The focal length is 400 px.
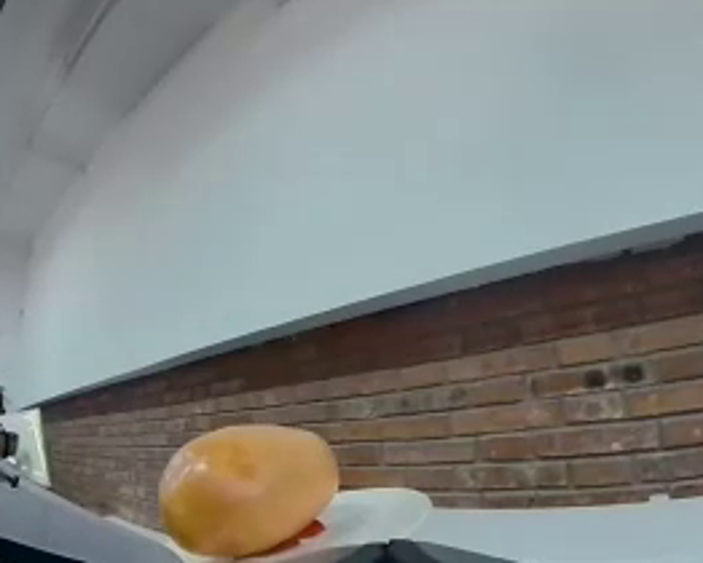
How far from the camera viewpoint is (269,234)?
1143 mm

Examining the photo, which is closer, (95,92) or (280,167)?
(280,167)

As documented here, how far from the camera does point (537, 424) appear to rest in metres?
0.705

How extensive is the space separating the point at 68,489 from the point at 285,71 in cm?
286.5

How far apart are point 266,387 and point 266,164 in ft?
2.229

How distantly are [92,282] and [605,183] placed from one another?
2.378 meters

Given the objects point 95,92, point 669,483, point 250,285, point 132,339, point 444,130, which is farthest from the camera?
point 95,92

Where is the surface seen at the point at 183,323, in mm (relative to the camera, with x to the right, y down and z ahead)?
(-574, 131, 1340)

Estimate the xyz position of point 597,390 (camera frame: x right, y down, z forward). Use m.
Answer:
(0.459, 0.194, 0.655)

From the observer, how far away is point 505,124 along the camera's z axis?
0.770 metres

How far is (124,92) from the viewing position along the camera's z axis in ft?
7.313

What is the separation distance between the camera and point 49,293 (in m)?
2.765

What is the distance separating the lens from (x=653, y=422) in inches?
22.65

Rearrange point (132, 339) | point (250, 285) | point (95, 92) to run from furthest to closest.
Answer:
point (95, 92)
point (132, 339)
point (250, 285)

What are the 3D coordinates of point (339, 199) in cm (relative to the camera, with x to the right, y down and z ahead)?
(-3.1, -20.2, 100.5)

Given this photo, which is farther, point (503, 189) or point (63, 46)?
point (63, 46)

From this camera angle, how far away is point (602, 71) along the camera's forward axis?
2.192 feet

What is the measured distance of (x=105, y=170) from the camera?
239.2 centimetres

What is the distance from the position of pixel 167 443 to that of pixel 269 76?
4.752 ft

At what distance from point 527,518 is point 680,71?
809 mm

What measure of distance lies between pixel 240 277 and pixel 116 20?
67.34 inches

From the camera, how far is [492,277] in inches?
30.15

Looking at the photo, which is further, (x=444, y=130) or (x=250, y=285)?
(x=250, y=285)
